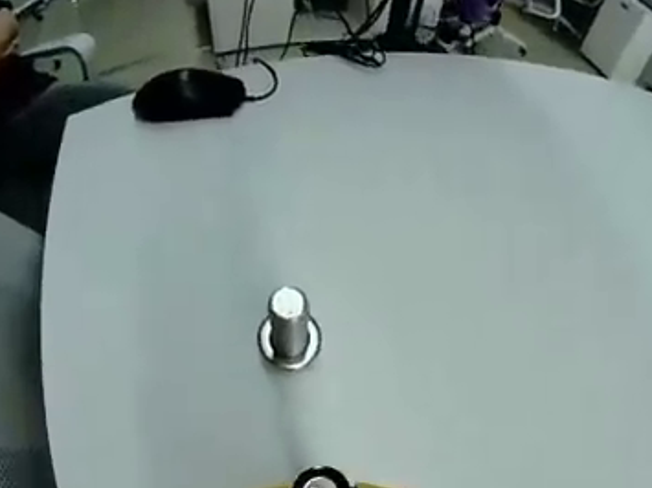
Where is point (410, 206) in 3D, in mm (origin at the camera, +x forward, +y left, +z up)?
(301, -66, 31)

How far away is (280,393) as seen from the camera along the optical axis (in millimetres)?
213

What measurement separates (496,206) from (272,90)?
0.795ft

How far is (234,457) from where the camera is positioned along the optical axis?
18.9cm

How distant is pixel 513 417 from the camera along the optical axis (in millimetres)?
214

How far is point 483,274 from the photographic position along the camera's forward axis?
0.27 m

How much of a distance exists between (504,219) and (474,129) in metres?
0.12

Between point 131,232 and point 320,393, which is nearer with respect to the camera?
point 320,393

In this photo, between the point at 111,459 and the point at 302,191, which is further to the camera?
the point at 302,191

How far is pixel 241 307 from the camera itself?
0.795ft

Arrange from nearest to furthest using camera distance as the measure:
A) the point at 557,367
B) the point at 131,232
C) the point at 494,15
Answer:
the point at 557,367, the point at 131,232, the point at 494,15

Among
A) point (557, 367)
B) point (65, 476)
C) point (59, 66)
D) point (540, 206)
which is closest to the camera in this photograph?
point (65, 476)

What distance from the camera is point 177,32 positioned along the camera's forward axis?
2.18 meters

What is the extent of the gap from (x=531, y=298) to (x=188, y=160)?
11.78 inches

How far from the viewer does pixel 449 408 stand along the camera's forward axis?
8.47 inches

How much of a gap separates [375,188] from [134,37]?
269.0cm

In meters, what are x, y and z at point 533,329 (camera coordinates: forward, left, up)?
(0.251, -0.153, -0.056)

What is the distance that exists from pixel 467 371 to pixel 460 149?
0.21 metres

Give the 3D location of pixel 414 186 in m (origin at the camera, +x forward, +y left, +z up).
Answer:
(0.314, -0.072, 0.049)

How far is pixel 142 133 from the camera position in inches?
13.31

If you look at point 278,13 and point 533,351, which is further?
point 278,13

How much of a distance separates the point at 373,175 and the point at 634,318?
271mm

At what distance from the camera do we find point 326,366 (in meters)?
0.23
